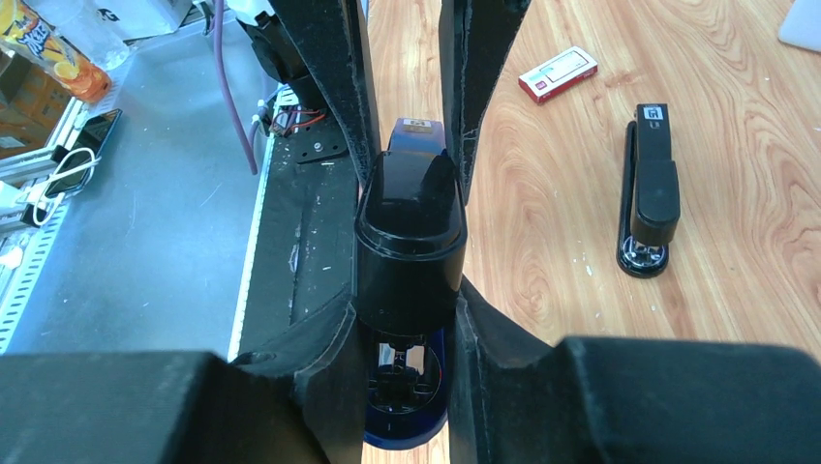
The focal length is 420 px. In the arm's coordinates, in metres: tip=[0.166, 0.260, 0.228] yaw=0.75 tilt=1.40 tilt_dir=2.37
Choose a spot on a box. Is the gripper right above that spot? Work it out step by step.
Box: pixel (565, 70)
Spot straight below the gripper: (472, 381)
Gap right in the image ≈ 0.123 m
Gap up in the image ≈ 0.298 m
Image right, in the arm's axes = (cos(yaw), sin(yaw)) = (cos(0.75), sin(0.75)) = (0.732, 0.682)
Image up, in the arm's axes = (-sin(yaw), cos(yaw)) = (-0.682, 0.732)
Move = gap right · image right + gap up · image up = 0.123 · (0.732, 0.682) + 0.298 · (-0.682, 0.732) = (-0.113, 0.302) m
New position = tip + move = (0.166, 0.260) + (-0.113, 0.302) = (0.053, 0.562) m
Distance to move = √((-0.113)² + 0.302²) = 0.322 m
Lined up (within 0.02 m)? 0.322 ≥ 0.02, so no
